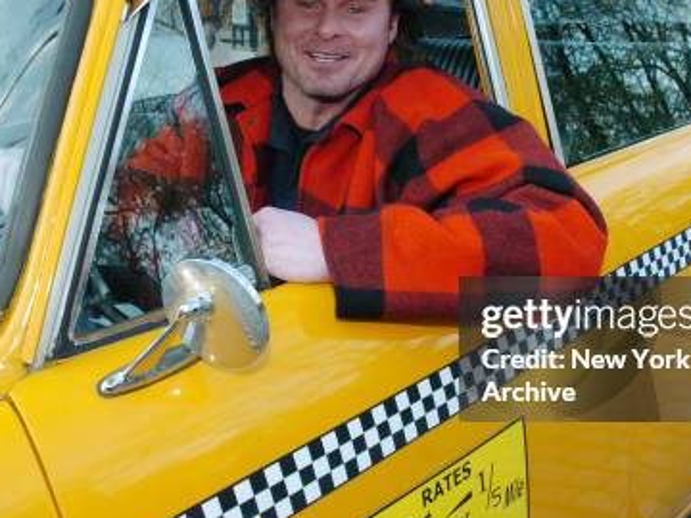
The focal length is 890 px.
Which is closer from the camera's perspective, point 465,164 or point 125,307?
point 125,307

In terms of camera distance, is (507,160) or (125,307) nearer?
(125,307)

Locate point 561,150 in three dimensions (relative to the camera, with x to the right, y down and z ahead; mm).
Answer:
(494, -248, 2022)

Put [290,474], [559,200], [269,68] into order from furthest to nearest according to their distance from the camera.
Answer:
1. [269,68]
2. [559,200]
3. [290,474]

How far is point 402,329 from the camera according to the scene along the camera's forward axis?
1513 millimetres

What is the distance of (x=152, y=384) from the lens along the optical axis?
1245 mm

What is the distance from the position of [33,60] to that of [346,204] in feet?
2.17

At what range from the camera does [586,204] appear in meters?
1.64

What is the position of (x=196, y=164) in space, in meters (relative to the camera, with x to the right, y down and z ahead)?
(-0.24, -0.15, 1.43)

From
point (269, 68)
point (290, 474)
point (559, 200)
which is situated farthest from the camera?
point (269, 68)

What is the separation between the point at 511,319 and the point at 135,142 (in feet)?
2.45

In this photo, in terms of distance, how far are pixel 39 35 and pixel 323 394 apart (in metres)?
0.69

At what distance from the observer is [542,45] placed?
202 cm

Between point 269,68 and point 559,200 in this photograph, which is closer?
point 559,200

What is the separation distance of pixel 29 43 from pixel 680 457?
1752mm

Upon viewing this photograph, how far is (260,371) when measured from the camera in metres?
1.33

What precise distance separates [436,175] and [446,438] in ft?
1.55

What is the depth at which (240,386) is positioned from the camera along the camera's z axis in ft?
4.26

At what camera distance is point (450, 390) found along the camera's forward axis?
1559 millimetres

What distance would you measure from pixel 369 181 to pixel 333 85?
25cm

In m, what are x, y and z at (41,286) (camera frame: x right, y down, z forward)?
(-0.41, 0.04, 1.20)

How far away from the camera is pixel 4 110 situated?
4.36 ft

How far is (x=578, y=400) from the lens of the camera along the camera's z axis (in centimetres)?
182
